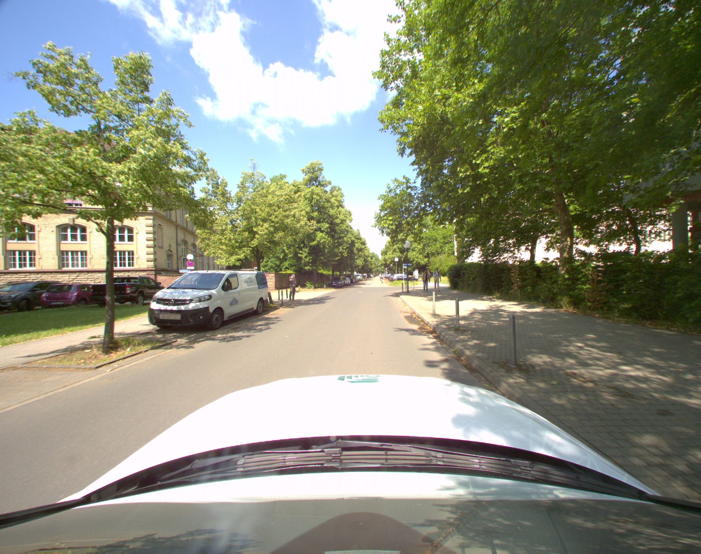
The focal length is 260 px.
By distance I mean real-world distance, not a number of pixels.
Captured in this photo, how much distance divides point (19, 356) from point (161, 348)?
2487 millimetres

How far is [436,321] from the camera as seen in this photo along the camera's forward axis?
25.8 feet

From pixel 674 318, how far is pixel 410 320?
6464 mm

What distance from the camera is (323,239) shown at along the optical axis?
2825 cm

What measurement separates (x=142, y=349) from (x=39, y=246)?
29325 millimetres

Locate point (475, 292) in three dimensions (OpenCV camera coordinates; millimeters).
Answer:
(7933, 1103, 17386)

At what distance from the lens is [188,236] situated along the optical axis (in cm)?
3691

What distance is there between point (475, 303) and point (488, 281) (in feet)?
18.1

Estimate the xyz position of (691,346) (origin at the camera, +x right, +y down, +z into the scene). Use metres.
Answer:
(5.74, 1.20, 4.48)

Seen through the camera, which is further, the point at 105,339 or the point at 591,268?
the point at 591,268

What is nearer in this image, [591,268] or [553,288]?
[591,268]

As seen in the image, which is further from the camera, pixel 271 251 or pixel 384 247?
pixel 384 247

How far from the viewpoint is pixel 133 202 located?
5.77 m

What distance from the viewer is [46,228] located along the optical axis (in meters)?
23.5

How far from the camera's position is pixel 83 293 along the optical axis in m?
14.9

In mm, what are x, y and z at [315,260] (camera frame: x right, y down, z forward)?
(-4782, -1804, 31112)

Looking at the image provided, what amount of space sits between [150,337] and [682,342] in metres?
11.9

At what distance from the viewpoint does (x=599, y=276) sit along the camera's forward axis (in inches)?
360

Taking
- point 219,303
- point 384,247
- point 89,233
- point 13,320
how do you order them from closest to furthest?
1. point 219,303
2. point 13,320
3. point 89,233
4. point 384,247

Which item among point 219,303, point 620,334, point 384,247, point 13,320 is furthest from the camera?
point 384,247

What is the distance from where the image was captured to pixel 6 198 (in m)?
4.58

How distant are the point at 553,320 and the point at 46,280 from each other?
36675mm

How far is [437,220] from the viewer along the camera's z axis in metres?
17.2
